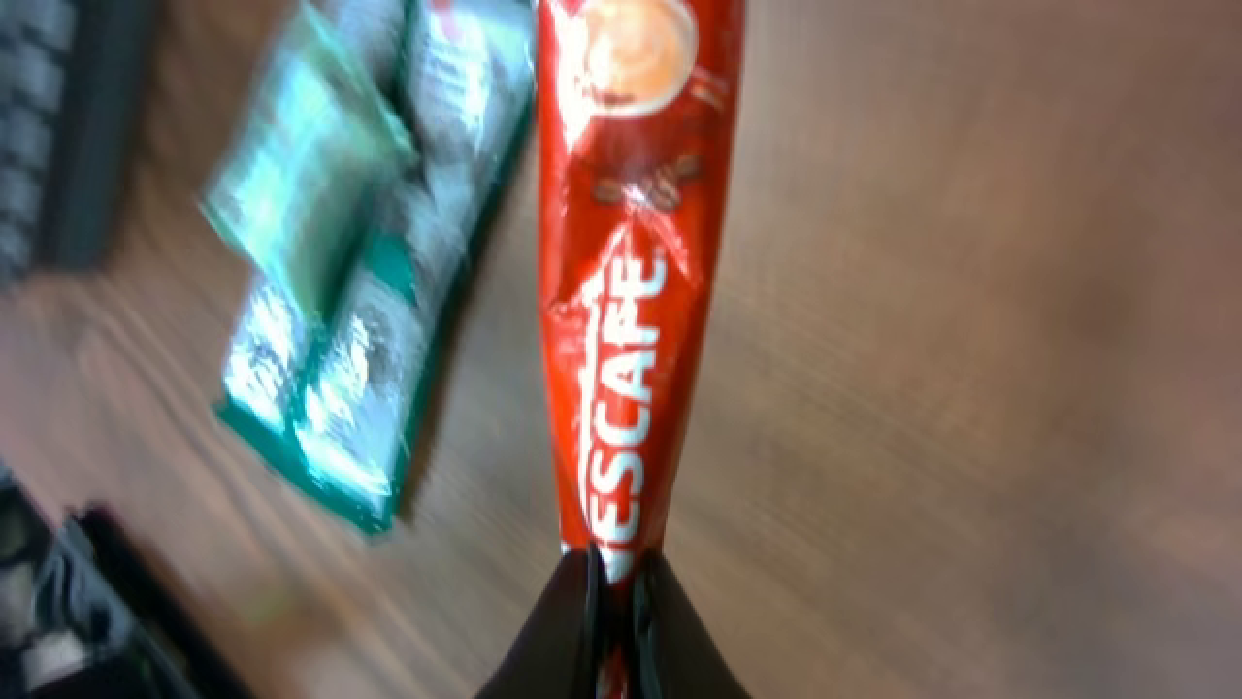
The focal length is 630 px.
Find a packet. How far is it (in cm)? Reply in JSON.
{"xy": [321, 146], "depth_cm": 25.8}
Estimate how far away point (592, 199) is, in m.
0.070
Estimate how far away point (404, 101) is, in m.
0.285
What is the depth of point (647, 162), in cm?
6.8
